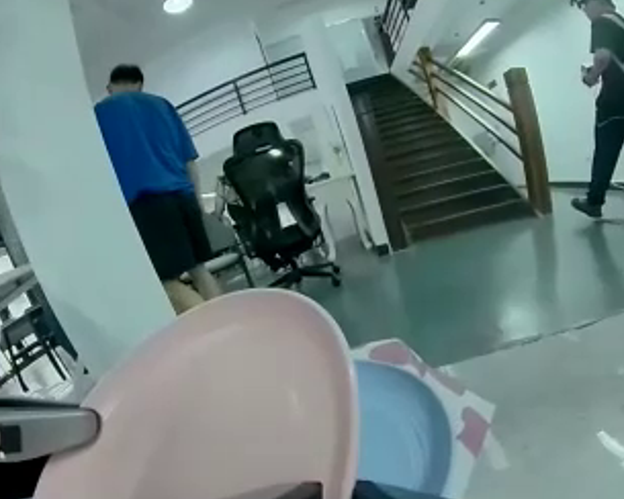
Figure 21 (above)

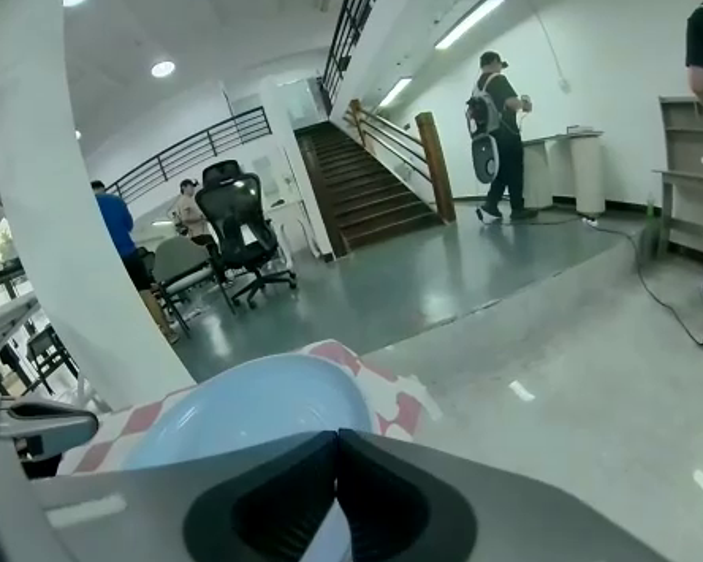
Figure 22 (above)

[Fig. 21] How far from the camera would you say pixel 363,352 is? 370 millimetres
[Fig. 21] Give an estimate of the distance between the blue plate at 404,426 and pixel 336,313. 1449 millimetres
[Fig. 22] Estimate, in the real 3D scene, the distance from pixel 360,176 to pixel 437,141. 1396 millimetres
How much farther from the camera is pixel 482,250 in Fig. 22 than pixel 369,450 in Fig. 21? 1386 millimetres
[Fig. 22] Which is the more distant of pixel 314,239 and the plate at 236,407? Pixel 314,239
